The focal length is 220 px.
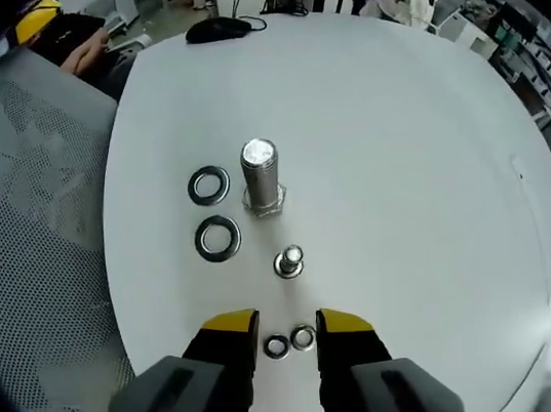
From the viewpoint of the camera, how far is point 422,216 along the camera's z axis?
163 mm

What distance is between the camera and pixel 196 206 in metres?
0.17

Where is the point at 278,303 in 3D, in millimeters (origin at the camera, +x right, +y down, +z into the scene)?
(2, 69, 141)

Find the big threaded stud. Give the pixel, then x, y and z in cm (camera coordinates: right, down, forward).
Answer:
(260, 175), at (-0.8, -1.6, 11.2)

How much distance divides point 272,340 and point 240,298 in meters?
0.04

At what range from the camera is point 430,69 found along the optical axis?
264mm

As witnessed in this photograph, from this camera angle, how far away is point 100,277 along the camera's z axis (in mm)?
162

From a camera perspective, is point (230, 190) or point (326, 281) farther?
point (230, 190)

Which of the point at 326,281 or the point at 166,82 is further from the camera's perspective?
the point at 166,82

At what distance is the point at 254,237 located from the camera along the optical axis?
0.16m

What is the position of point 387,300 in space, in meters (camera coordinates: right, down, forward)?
(0.086, 0.072, 0.139)

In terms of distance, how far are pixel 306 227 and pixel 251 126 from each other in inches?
4.27

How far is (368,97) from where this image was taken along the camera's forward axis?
215 mm

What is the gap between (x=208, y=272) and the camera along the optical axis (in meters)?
0.15

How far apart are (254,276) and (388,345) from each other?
0.12m

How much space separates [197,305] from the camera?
0.460 feet

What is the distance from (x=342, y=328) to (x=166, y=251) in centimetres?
13.9

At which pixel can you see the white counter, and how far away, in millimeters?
(398, 157), 184 millimeters

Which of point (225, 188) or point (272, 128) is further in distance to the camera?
point (272, 128)

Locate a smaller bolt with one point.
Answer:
(288, 261)
